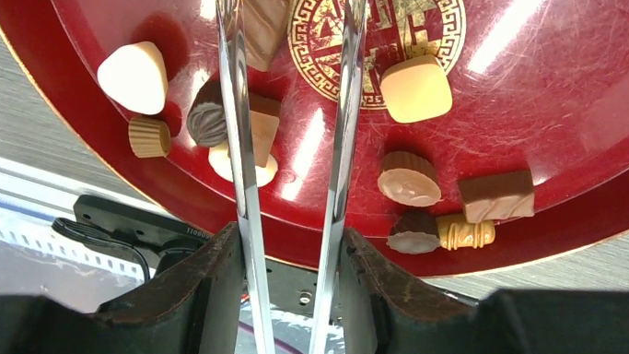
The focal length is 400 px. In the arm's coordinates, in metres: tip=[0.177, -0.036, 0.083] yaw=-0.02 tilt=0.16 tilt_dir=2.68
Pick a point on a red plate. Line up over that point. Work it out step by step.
Red plate: pixel (557, 44)
Spot straight below the gripper: (311, 118)
Error right in the picture ≈ 0.094 m
Error up in the picture ≈ 0.049 m
Picture right, in the arm's axes = (cos(yaw), sin(yaw)) = (cos(-0.02), sin(-0.02)) = (1.000, -0.020)
Picture up, in the arm's axes = (-sin(yaw), cos(yaw)) = (0.020, 1.000)
Move = error right × picture right + error up × picture up = 0.094 × (1.000, -0.020) + 0.049 × (0.020, 1.000) = (0.095, 0.047) m
Goal = tip + move = (0.177, -0.036) + (0.095, 0.047) = (0.272, 0.011) m
Distance to move = √(0.095² + 0.047²) = 0.106 m
Lined up before moving (within 0.02 m)? 0.106 ≥ 0.02, so no
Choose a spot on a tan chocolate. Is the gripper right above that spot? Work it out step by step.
Tan chocolate: pixel (462, 234)
Spot straight below the gripper: (311, 118)
Error right in the picture ≈ 0.089 m
Error up in the picture ≈ -0.061 m
Picture right, in the arm's axes = (cos(yaw), sin(yaw)) = (cos(-0.02), sin(-0.02)) = (1.000, -0.020)
Picture up, in the arm's axes = (-sin(yaw), cos(yaw)) = (0.020, 1.000)
Move = error right × picture right + error up × picture up = 0.089 × (1.000, -0.020) + (-0.061) × (0.020, 1.000) = (0.088, -0.063) m
Goal = tip + move = (0.177, -0.036) + (0.088, -0.063) = (0.265, -0.099) m
Distance to move = √(0.088² + (-0.063)²) = 0.108 m
Lined up (within 0.02 m)? 0.108 ≥ 0.02, so no
